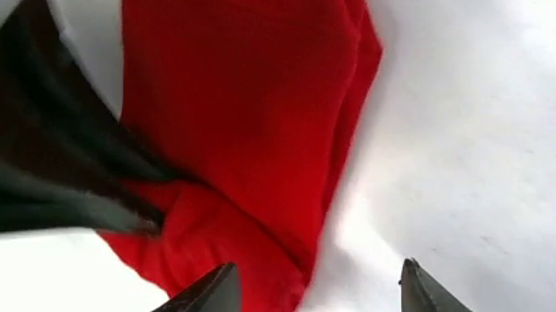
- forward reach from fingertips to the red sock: 6 centimeters.
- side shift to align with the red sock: 2 centimeters left.
